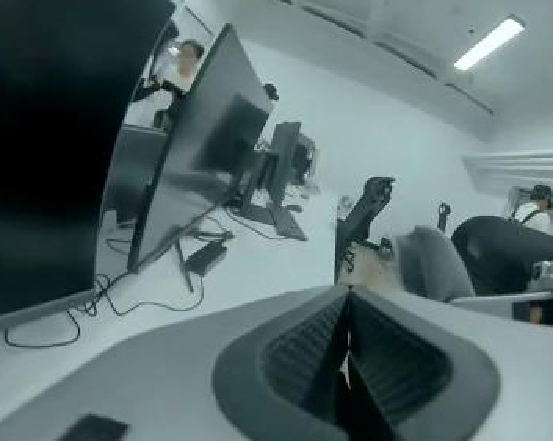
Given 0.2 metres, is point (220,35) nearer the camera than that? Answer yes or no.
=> No.
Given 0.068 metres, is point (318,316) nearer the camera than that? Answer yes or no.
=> No.
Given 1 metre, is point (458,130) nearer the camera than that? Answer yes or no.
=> No.
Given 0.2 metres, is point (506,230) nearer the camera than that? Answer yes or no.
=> No.
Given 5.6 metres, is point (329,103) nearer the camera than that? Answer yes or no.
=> Yes.
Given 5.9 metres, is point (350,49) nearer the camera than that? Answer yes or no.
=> Yes.
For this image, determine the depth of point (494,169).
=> 2.48 metres.
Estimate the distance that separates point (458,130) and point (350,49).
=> 2.34 metres.
